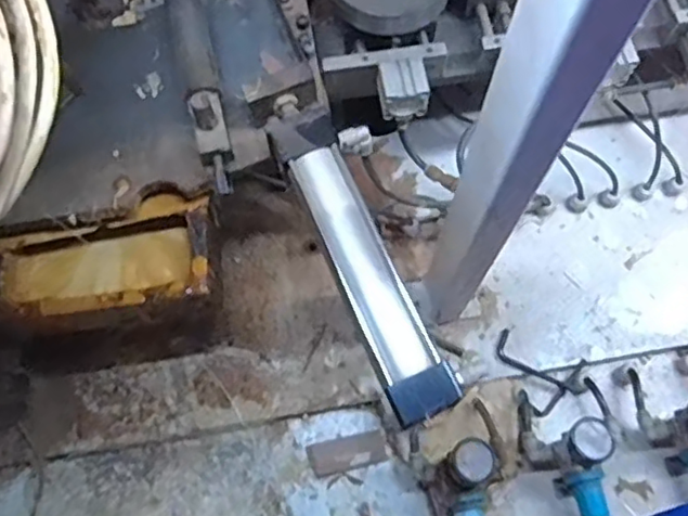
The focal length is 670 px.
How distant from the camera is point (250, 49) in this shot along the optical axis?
2.035ft

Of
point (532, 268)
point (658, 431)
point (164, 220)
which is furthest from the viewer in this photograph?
point (532, 268)

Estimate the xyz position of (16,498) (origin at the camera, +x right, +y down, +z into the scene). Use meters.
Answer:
(-0.336, 0.244, 0.731)

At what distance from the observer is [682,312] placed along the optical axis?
2.488 feet

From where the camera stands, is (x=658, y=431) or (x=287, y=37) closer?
(x=287, y=37)

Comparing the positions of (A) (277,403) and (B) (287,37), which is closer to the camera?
(B) (287,37)

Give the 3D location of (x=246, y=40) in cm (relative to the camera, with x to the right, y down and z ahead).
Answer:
(-9.2, -20.8, 62.4)

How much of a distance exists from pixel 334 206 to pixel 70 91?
271 mm

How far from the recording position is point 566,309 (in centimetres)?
76.2

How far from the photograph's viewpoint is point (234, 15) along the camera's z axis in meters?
0.633

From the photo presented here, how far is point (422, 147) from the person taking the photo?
0.842 m

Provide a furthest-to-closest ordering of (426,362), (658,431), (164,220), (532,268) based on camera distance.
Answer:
(532,268) > (658,431) > (164,220) > (426,362)

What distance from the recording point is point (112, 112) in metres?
0.609

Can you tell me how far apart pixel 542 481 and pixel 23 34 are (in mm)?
627

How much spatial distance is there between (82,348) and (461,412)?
0.413 m

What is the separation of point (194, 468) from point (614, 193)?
562 mm

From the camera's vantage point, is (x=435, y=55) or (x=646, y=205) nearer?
(x=435, y=55)

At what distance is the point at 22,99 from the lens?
0.323 metres

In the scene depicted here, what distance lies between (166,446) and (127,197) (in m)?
0.294

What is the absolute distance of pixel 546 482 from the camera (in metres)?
0.712

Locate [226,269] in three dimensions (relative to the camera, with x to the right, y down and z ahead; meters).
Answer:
(-0.133, 0.010, 0.777)

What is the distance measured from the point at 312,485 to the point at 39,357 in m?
0.320

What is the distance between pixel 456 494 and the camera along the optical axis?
667 mm
